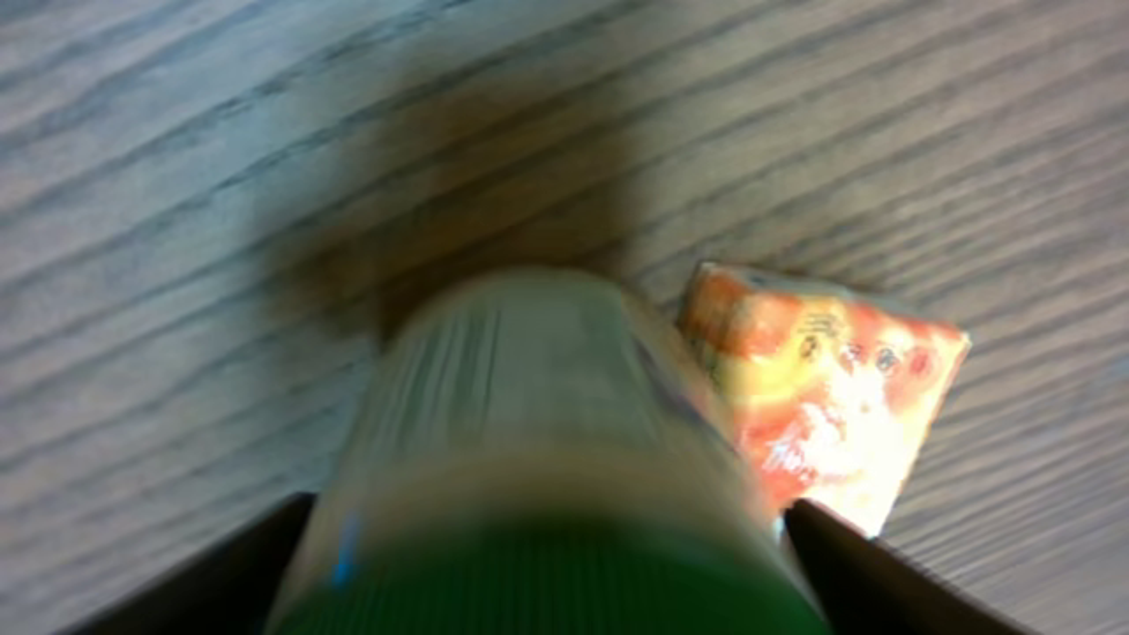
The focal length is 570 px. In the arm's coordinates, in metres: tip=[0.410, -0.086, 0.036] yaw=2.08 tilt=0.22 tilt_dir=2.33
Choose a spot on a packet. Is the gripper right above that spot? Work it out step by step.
Packet: pixel (829, 364)
Spot straight below the gripper: (522, 404)
Error right in the picture ≈ 0.058 m
Error up in the picture ≈ 0.017 m
Picture right, in the arm's axes = (cos(yaw), sin(yaw)) = (cos(2.08), sin(2.08)) = (-0.487, 0.873)
Picture up, in the arm's axes = (-sin(yaw), cos(yaw)) = (-0.873, -0.487)
Move = error right × picture right + error up × picture up = 0.058 × (-0.487, 0.873) + 0.017 × (-0.873, -0.487) = (-0.043, 0.042) m
Target = tip + move = (0.410, -0.086) + (-0.043, 0.042) = (0.367, -0.044) m
Distance to move = √((-0.043)² + 0.042²) = 0.060 m
Lined up (within 0.02 m)? 0.060 ≥ 0.02, so no
